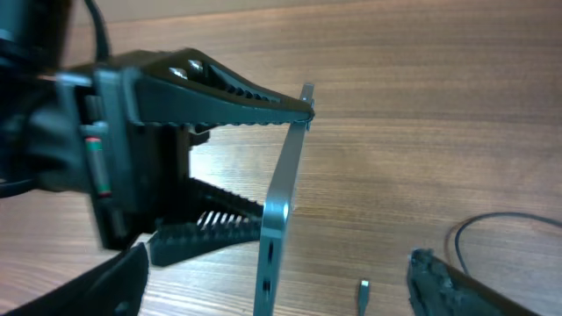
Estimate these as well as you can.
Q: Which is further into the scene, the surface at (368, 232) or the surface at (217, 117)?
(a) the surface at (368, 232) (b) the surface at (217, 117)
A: (a)
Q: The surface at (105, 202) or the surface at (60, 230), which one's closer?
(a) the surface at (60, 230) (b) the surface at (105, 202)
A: (b)
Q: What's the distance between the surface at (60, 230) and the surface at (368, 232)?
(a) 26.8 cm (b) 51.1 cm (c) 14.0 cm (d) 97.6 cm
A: (b)
